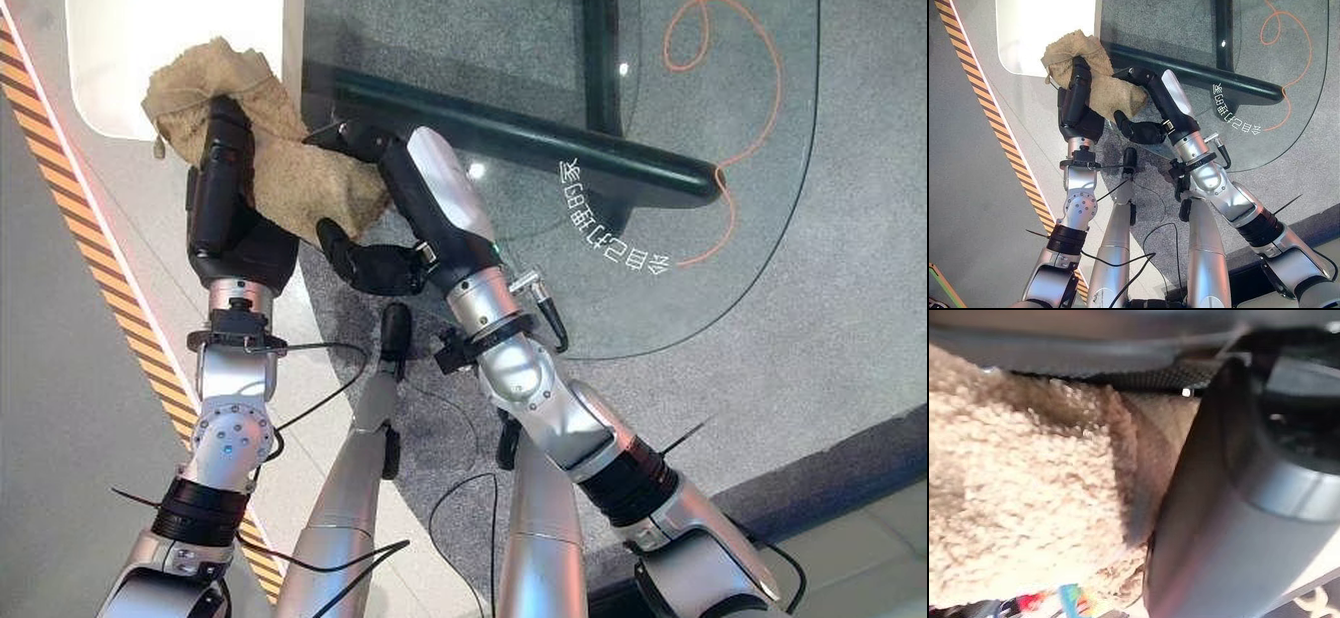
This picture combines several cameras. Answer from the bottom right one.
which nearer the point at (x=1326, y=341) or the point at (x=1201, y=606) - The point at (x=1326, y=341).
which nearer the point at (x=1306, y=449) or the point at (x=1012, y=375) - The point at (x=1306, y=449).
depth reading for the point at (x=1274, y=315) - 5.1 cm.
